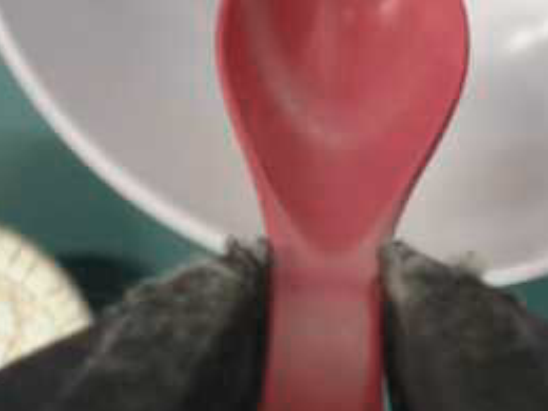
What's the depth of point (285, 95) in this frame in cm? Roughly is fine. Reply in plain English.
From where the picture was taken, point (285, 95) is about 18 cm away.

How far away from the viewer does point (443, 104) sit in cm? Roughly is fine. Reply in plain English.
Point (443, 104) has a depth from the camera of 18 cm.

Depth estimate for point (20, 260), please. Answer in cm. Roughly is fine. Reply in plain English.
The camera sees point (20, 260) at a depth of 26 cm.

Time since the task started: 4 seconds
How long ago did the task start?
The task started 4 seconds ago.

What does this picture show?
It shows a red spoon-like utensil held in your gripper over a white dish on a green surface.

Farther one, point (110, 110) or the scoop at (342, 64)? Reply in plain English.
Depth comparison of point (110, 110) and the scoop at (342, 64): the farther is point (110, 110).

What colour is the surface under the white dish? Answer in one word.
Green

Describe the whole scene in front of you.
A red spoon or scoop is held up close between two dark, worn-looking gripper fingers. Behind it is a large white bowl or plate on a green surface. A round, pale cream-coloured object is partly visible at the left edge.

